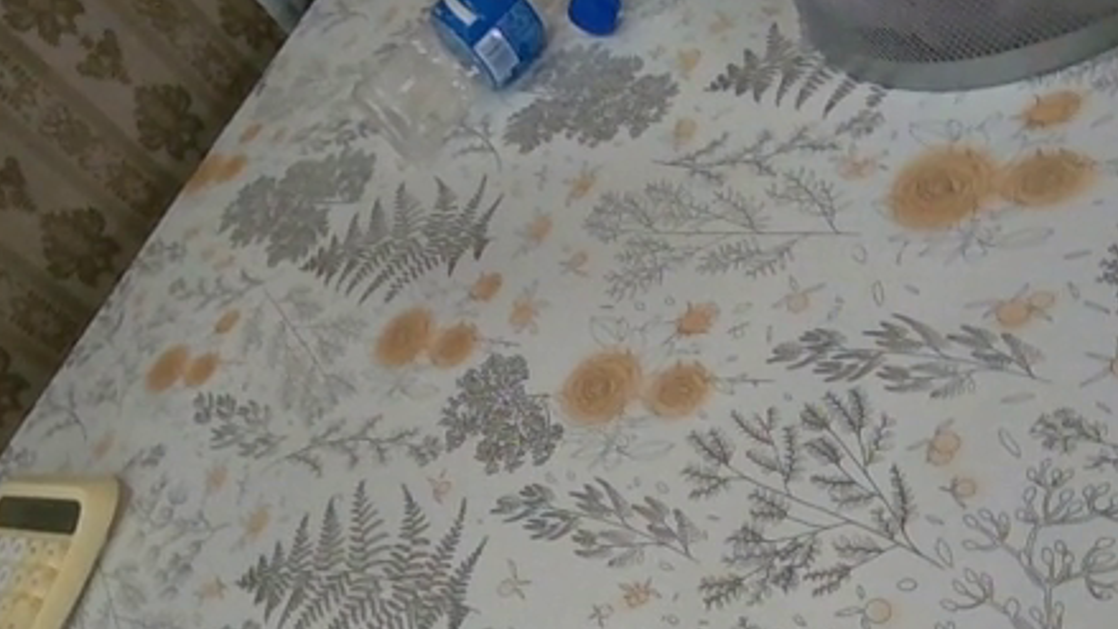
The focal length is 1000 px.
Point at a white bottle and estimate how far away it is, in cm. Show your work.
Location: (485, 31)
Endpoints: (436, 0), (509, 85)
Apparent size = sqrt((509 - 436)**2 + (85 - 0)**2) = 112 px
True size ~ 6.8 cm
Depth = focal length * true size / apparent size = 1000 * 6.8 / 112 = 60.7 cm
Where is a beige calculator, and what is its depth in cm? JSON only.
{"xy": [14, 584], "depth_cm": 60.1}
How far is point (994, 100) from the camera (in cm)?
43.9
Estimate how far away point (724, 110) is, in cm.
52.8
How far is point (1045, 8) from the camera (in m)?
0.407
